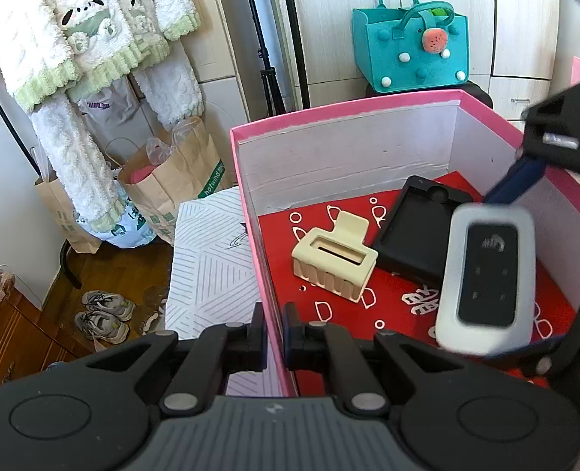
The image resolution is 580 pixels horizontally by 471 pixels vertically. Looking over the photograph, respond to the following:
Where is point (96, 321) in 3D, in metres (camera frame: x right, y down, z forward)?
(-0.671, 0.303, 0.944)

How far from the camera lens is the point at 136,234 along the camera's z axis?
97.3 cm

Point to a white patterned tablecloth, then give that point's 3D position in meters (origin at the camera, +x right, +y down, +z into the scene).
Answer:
(211, 261), at (-0.069, 0.023, 0.277)

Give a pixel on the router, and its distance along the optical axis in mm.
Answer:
[485, 280], 156 mm

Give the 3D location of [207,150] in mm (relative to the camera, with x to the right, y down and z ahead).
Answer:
(-256, -267, 952)

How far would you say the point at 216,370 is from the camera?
7.3 cm

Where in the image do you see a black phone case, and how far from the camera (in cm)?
(418, 231), 23.2 cm

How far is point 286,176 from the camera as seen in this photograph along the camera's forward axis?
25.9 cm

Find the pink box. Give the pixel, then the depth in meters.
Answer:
(346, 109), 0.230 meters

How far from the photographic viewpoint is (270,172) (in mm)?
252

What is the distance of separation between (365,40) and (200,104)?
0.582m

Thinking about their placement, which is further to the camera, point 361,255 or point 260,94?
point 260,94

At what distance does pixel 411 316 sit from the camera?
0.664ft

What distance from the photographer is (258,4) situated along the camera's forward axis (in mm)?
882

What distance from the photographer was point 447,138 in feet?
0.867

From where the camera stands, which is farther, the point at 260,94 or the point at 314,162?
the point at 260,94

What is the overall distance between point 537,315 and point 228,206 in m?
0.296

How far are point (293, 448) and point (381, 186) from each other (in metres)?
0.263

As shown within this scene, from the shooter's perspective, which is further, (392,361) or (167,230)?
(167,230)

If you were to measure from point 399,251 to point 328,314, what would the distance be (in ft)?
0.224

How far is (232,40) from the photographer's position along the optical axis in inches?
34.87
